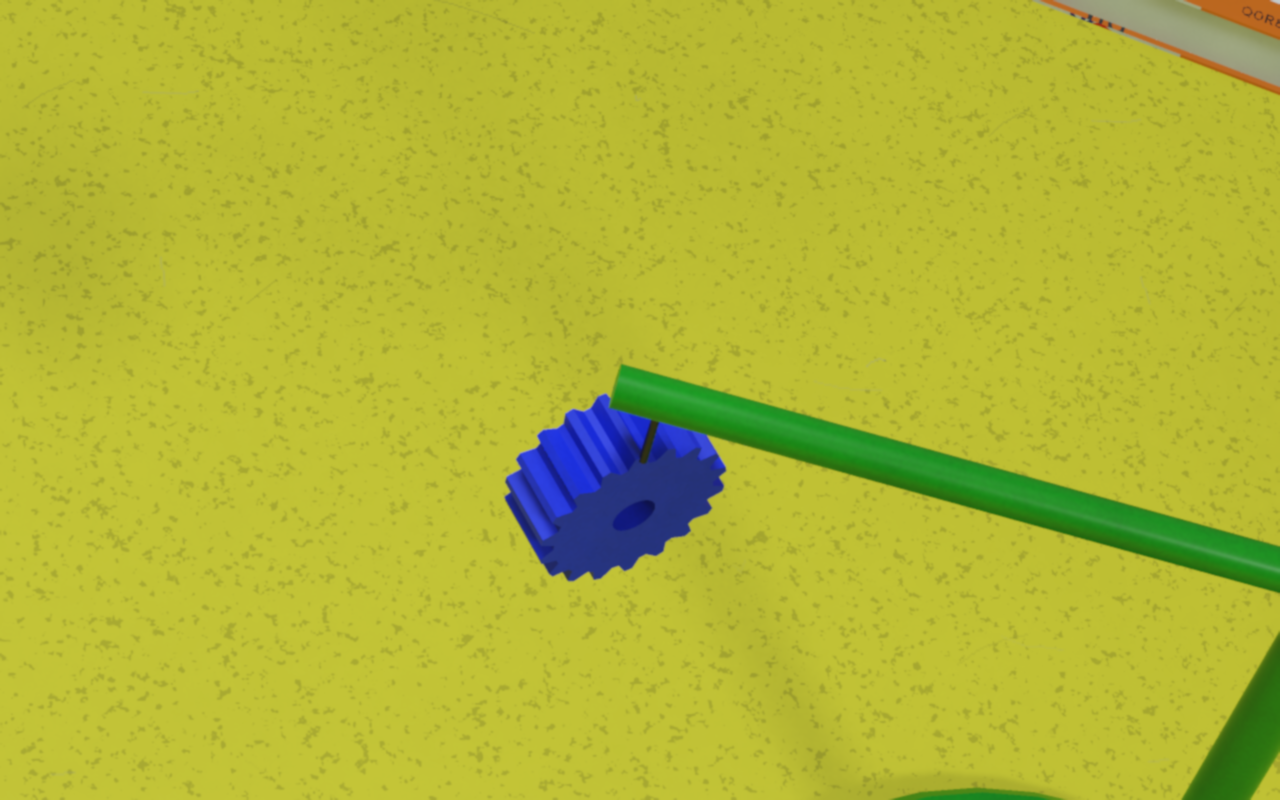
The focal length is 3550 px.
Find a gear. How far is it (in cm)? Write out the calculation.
Pixel: (608, 490)
Edges: (525, 534), (698, 433)
Span in pixels = sqrt((698 - 525)^2 + (534 - 433)^2) = 200 px
Actual span: about 3.4 cm
Distance = focal length * actual span / span in pixels = 3550 * 3.4 / 200 = 60.4 cm
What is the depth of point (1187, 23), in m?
0.944
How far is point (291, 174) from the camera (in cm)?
86.8
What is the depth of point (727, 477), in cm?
83.6
